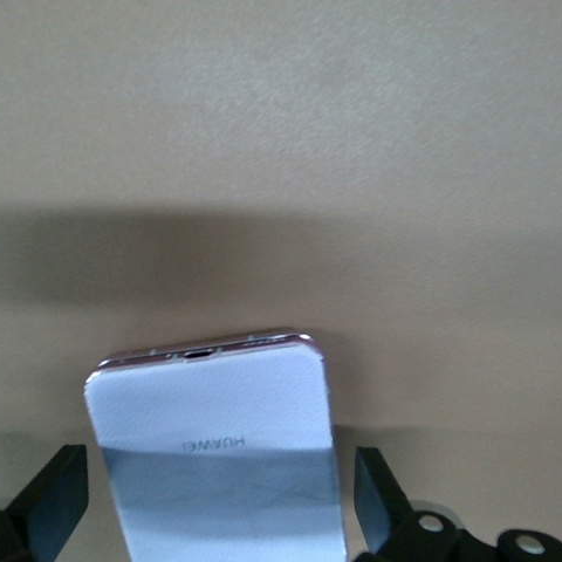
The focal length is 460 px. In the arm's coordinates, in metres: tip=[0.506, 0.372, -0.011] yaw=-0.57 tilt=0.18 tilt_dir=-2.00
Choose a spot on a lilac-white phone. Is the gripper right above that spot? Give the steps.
Lilac-white phone: pixel (218, 458)
Where the gripper would land: (222, 457)
Offset right in the picture ≈ 0.000 m
Offset up in the picture ≈ 0.015 m
Picture right, in the arm's axes = (cos(yaw), sin(yaw)) = (cos(-0.57), sin(-0.57)) = (0.842, -0.540)
Picture up, in the arm's axes = (-sin(yaw), cos(yaw)) = (0.540, 0.842)
Move = offset right * picture right + offset up * picture up = 0.000 * (0.842, -0.540) + 0.015 * (0.540, 0.842) = (0.008, 0.013) m
Goal = tip + move = (0.506, 0.372) + (0.008, 0.013) = (0.514, 0.385) m
Length of the move = sqrt(0.008^2 + 0.013^2) = 0.015 m
Lined up (within 0.02 m)? 0.015 < 0.02, so yes
